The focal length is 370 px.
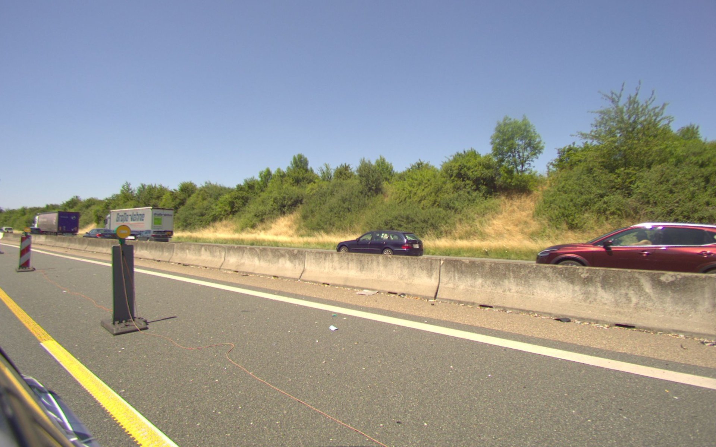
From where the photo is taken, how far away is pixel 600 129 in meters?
26.1

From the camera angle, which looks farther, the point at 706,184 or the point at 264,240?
the point at 264,240

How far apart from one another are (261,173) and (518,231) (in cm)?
5070

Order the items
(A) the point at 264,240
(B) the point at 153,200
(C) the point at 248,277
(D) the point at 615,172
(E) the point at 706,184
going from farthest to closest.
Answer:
(B) the point at 153,200, (A) the point at 264,240, (D) the point at 615,172, (E) the point at 706,184, (C) the point at 248,277

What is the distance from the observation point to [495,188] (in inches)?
1322

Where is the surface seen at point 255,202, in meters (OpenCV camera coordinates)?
(-13.83, -2.75, 52.91)

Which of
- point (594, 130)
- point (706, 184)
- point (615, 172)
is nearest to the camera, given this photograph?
point (706, 184)

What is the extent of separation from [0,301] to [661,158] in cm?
3270

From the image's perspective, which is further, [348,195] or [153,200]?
[153,200]

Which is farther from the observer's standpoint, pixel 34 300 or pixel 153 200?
pixel 153 200

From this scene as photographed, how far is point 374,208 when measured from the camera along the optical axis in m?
39.0

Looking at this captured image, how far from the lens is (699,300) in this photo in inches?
193

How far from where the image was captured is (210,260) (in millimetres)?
13098

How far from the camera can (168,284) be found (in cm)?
934

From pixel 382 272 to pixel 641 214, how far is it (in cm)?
2284

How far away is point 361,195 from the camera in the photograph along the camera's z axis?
135 ft

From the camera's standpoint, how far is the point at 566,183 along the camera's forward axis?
27.8 metres

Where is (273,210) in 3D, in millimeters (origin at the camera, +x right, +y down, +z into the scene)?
(-10530, -1511, 49610)

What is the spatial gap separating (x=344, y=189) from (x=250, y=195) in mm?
19053

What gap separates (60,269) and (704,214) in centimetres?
3052

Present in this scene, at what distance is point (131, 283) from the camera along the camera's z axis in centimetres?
970

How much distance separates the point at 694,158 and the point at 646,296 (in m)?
24.7

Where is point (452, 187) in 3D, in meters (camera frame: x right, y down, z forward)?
(8.97, -3.07, 33.52)
